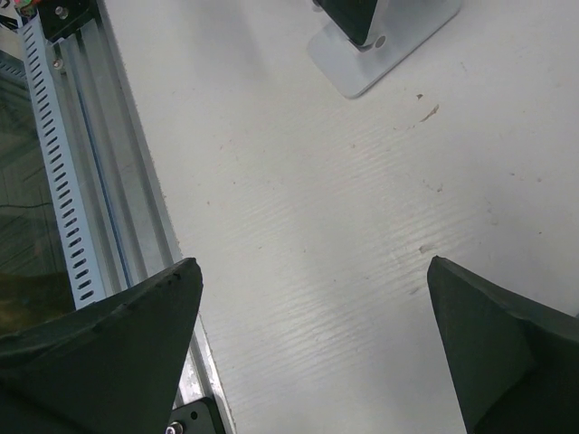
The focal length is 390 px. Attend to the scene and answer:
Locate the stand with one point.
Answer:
(383, 45)

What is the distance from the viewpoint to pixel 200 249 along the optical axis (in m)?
0.34

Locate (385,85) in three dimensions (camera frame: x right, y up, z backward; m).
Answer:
(0.075, 0.102, -0.299)

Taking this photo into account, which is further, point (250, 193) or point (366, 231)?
point (250, 193)

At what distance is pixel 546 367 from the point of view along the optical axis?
70mm

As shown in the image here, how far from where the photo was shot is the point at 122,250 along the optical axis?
1.238 feet

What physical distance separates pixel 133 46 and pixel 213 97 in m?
0.12

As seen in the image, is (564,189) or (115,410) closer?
(115,410)

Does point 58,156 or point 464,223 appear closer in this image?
point 464,223

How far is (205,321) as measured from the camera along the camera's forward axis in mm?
332

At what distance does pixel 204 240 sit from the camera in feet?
1.12

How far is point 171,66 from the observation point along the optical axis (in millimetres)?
387

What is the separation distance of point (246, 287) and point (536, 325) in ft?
0.85

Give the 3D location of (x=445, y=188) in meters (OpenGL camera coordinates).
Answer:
(0.112, 0.020, -0.271)

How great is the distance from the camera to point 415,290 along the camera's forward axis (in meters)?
0.27

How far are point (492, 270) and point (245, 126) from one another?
8.96 inches

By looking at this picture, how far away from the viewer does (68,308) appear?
0.90 m

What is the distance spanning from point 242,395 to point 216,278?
0.10m

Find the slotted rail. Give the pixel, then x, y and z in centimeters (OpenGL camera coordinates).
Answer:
[71, 182], at (-22.2, 3.6, -41.6)
